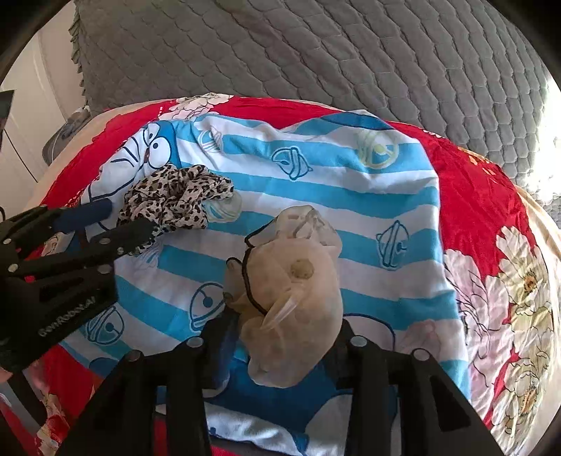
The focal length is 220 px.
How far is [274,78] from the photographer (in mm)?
317

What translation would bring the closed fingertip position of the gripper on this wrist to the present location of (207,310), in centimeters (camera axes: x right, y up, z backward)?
(-5.3, -1.4, -2.4)

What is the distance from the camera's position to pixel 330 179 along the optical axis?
0.564 ft

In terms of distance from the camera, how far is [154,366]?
0.235 ft

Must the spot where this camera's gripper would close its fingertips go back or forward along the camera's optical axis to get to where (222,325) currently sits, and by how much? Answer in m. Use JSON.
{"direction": "back", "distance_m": 0.037}

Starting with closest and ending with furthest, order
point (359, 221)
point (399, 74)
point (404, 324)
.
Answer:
1. point (404, 324)
2. point (359, 221)
3. point (399, 74)

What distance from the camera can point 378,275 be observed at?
0.447ft

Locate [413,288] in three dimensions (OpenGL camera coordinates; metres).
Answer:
(0.085, -0.028, -0.114)

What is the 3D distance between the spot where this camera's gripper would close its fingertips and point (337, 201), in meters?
0.092

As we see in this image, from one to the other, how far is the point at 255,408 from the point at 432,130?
468mm

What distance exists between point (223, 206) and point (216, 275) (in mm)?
60

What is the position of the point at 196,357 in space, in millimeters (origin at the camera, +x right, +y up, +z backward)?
(-32, -45, -74)

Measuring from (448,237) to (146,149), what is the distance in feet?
0.988

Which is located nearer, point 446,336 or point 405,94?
point 446,336

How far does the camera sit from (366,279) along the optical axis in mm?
138

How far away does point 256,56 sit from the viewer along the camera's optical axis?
28.5cm

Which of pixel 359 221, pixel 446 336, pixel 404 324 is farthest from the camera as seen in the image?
pixel 359 221

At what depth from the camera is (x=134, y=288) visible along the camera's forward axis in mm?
163

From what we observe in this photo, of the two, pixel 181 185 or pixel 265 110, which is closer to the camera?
pixel 181 185

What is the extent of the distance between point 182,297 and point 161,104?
36.1 cm

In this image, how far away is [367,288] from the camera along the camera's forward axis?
0.135m

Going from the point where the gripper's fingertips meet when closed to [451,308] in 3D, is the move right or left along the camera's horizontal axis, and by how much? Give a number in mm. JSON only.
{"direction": "right", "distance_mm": 94}

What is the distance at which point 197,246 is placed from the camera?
0.582ft

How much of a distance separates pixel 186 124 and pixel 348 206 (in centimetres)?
17.8

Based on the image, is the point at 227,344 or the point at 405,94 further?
the point at 405,94

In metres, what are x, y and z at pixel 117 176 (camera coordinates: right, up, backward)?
(-0.157, 0.066, -0.167)

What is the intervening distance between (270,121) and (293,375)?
9.99 inches
